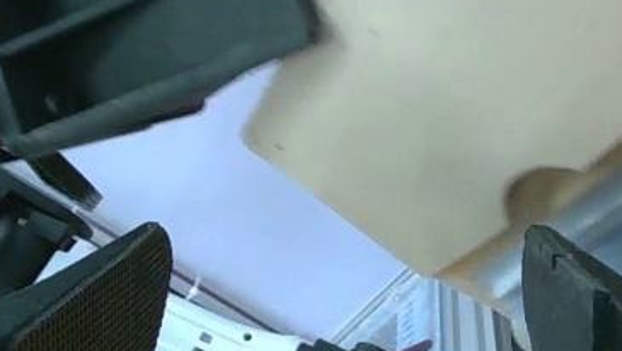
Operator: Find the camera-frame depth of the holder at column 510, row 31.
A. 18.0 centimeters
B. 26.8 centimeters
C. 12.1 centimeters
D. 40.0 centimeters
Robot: C
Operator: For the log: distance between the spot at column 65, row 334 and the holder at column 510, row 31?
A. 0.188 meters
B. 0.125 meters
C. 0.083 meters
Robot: C
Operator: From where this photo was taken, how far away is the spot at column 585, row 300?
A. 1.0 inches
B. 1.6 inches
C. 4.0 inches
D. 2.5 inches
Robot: C
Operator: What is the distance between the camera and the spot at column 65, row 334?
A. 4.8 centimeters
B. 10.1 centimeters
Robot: B
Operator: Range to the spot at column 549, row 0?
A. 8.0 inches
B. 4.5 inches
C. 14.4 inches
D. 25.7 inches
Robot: B
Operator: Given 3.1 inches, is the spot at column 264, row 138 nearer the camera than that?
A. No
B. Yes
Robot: A
